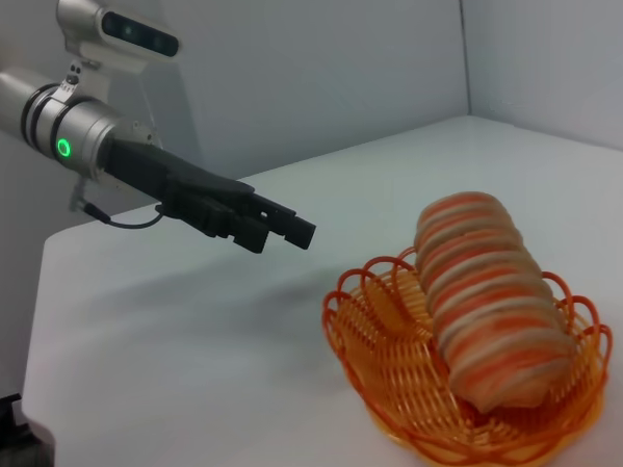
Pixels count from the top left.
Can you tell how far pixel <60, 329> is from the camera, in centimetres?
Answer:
52.5 cm
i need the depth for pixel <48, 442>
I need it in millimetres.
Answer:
387 mm
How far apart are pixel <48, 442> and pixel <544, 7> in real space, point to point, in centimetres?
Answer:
64.1 cm
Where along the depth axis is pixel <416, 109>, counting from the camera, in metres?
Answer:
0.899 m
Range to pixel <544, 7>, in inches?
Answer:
27.4 in
